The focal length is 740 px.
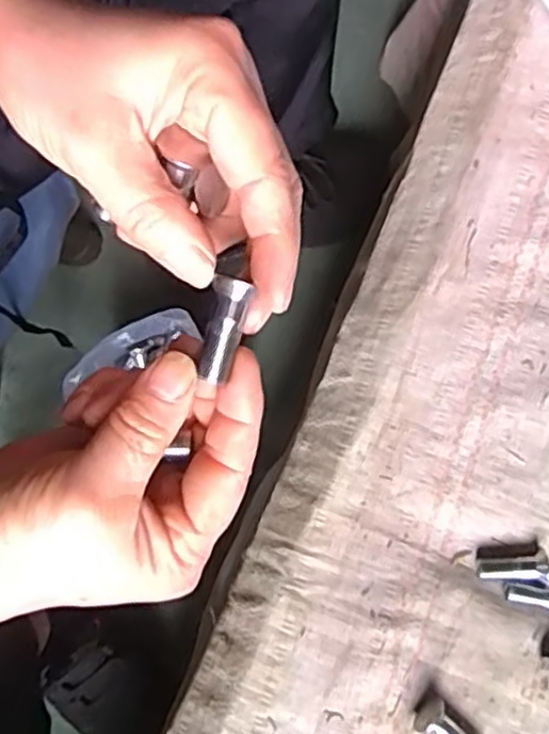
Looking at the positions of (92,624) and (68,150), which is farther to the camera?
(92,624)

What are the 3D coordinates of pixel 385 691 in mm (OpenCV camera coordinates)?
(56, 166, 381)

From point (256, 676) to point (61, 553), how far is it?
197 mm

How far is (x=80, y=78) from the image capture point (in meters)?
0.210

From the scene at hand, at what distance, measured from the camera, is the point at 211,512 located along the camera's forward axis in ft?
0.789

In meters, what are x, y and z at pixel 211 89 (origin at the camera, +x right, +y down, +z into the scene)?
(-0.018, -0.080, 0.212)

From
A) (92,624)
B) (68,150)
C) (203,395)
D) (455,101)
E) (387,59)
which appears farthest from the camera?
(387,59)

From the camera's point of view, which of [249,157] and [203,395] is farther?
[203,395]

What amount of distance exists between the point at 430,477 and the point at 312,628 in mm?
100

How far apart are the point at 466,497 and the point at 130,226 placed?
0.830 ft

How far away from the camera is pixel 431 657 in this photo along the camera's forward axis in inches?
15.16

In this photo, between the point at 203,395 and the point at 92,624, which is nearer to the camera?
the point at 203,395

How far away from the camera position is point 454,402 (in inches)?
15.89

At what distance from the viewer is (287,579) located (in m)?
0.389

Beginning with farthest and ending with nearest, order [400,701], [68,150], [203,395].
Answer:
[400,701] → [203,395] → [68,150]

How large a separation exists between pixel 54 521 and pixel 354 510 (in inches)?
8.17

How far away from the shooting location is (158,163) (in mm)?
223

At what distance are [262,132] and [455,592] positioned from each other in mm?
272

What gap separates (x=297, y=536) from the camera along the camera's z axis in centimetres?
39.3

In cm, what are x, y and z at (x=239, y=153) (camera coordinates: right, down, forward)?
(-1.0, -6.3, 21.8)

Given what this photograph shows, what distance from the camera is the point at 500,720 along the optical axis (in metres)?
0.383

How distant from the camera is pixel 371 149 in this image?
0.708m

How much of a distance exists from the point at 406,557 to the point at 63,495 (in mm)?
227
